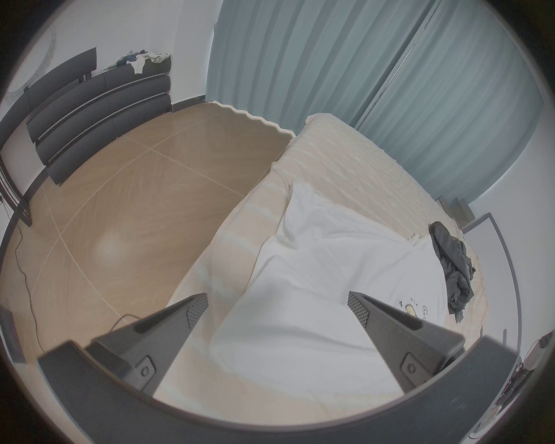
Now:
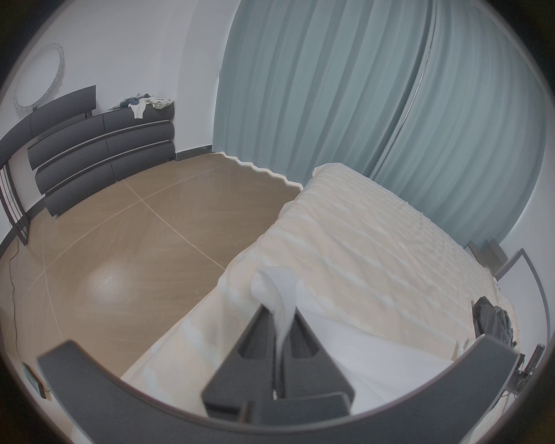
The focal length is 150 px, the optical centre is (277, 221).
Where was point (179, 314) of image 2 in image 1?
[210, 229]
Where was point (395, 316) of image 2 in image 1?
[365, 197]
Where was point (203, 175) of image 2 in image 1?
[203, 123]
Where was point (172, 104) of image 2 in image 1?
[169, 58]
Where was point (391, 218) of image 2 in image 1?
[366, 155]
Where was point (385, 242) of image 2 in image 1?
[359, 165]
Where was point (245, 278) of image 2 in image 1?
[286, 165]
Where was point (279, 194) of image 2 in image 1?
[273, 140]
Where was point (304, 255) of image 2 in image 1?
[312, 159]
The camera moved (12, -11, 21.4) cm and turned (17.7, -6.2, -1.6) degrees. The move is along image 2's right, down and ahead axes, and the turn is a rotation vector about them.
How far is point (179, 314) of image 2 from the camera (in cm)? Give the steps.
Same point in image 1: (210, 229)
Lens distortion: too large to triangulate
Depth by eye ≈ 44.0 cm
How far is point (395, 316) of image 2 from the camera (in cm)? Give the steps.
Same point in image 1: (365, 197)
Lens distortion: too large to triangulate
Depth by eye ≈ 19.6 cm
